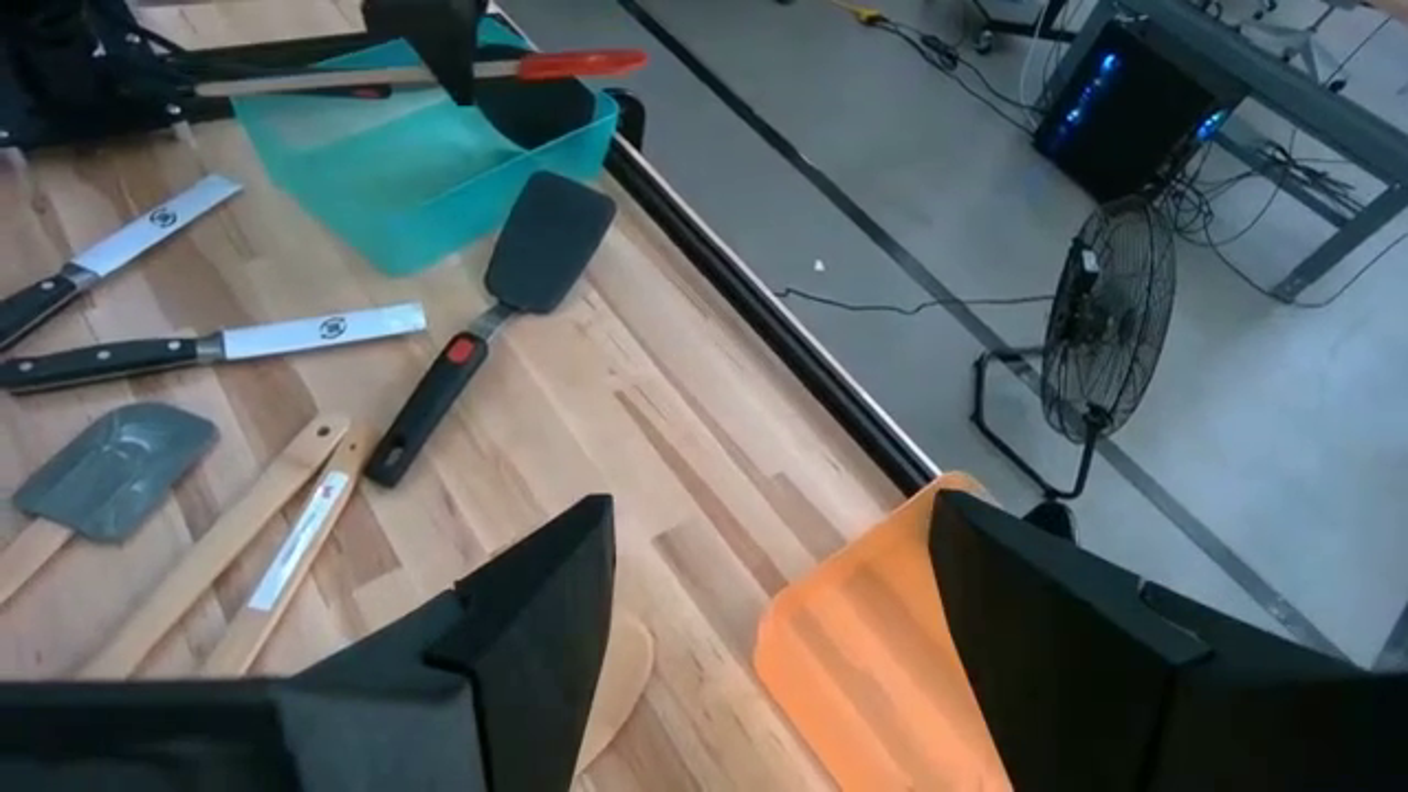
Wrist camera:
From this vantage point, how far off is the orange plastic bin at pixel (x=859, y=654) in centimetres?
45.1 centimetres
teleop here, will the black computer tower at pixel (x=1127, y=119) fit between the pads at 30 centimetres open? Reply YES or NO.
NO
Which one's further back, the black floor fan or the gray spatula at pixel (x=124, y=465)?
the black floor fan
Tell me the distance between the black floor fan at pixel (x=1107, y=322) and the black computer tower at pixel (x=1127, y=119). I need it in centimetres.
138.6 centimetres
